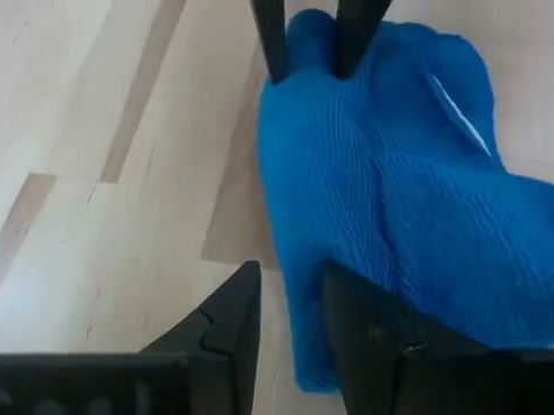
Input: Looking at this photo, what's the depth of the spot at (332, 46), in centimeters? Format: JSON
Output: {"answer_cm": 15.6}
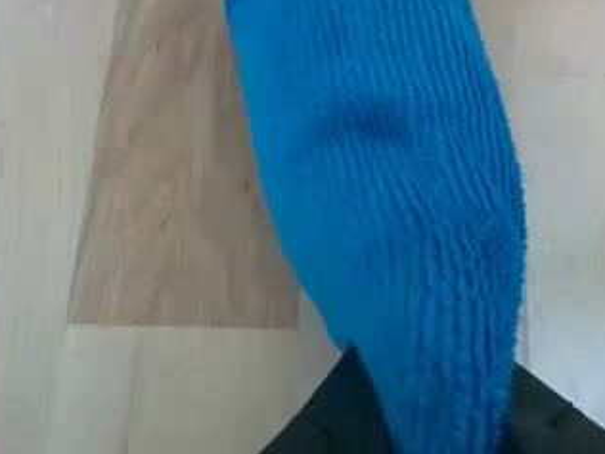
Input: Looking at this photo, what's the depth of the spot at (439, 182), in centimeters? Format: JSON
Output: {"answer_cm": 9.4}
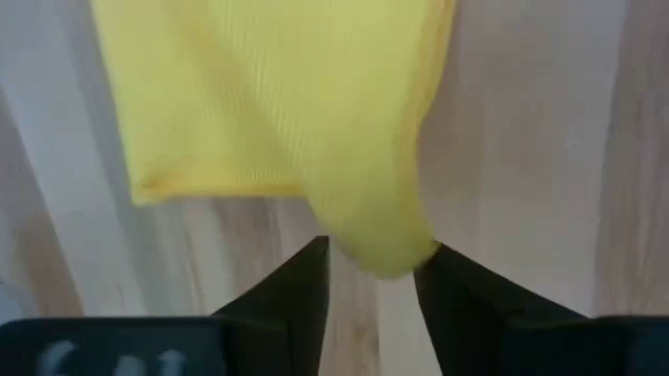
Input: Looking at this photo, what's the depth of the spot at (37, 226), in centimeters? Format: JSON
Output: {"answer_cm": 18.2}
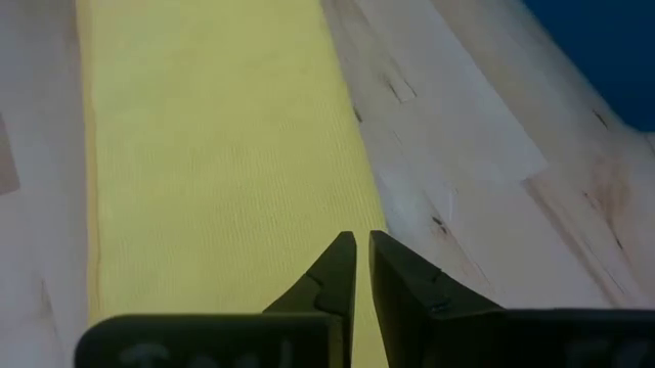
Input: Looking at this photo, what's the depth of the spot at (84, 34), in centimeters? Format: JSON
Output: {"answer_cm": 21.0}
